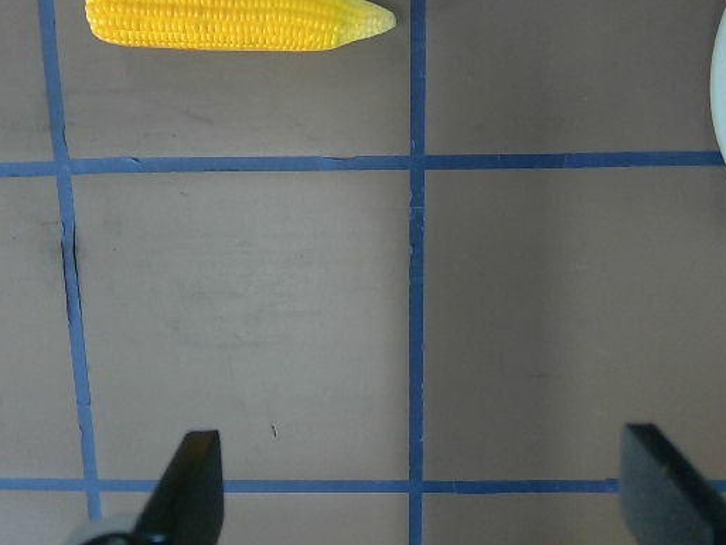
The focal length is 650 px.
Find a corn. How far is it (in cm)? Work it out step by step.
Position in the image: (235, 7)
Edges: (86, 2), (395, 18)
Apparent span = sqrt((395 - 86)^2 + (18 - 2)^2) = 309 px
Actual span ≈ 18.1 cm
Distance from the camera = focal length * actual span / apparent span = 650 * 18.1 / 309 = 38.1 cm
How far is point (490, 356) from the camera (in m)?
0.458
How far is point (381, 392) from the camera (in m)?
0.465
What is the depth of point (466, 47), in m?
0.421
